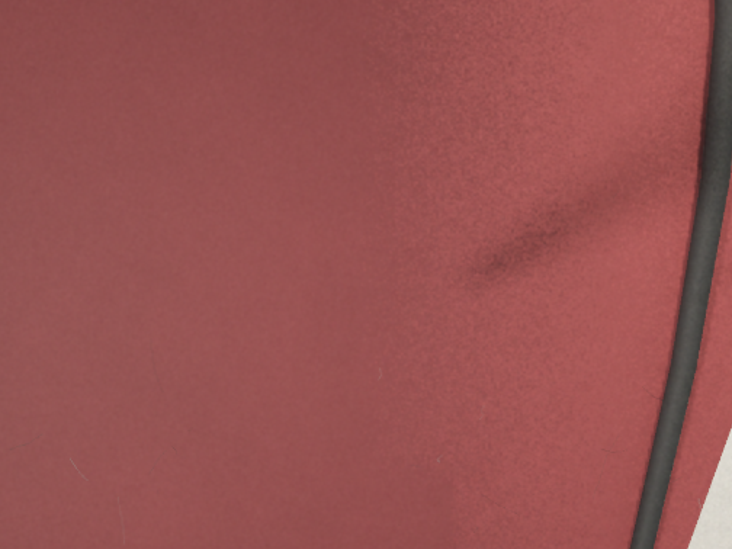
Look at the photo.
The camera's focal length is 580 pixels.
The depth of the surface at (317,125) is 0.138 m.
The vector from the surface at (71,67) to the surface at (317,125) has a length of 0.057 m.
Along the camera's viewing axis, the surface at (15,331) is 0.150 m out.
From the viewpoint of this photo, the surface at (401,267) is 0.150 m away.
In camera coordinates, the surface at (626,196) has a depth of 0.148 m.
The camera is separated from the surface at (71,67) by 0.131 m.
